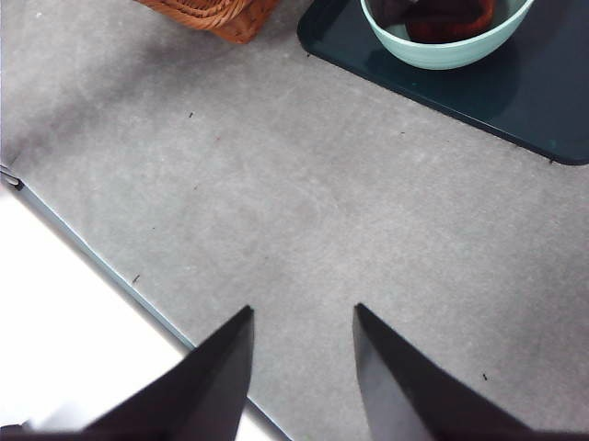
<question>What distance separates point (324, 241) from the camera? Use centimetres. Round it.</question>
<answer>Looking through the camera, point (324, 241) is about 31 cm away.</answer>
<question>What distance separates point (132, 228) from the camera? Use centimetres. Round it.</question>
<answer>Looking through the camera, point (132, 228) is about 37 cm away.</answer>
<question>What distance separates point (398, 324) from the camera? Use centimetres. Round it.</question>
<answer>Looking through the camera, point (398, 324) is about 28 cm away.</answer>
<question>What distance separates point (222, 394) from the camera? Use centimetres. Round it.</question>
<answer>Looking through the camera, point (222, 394) is about 9 cm away.</answer>
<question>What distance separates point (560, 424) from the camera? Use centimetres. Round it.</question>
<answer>Looking through the camera, point (560, 424) is about 23 cm away.</answer>
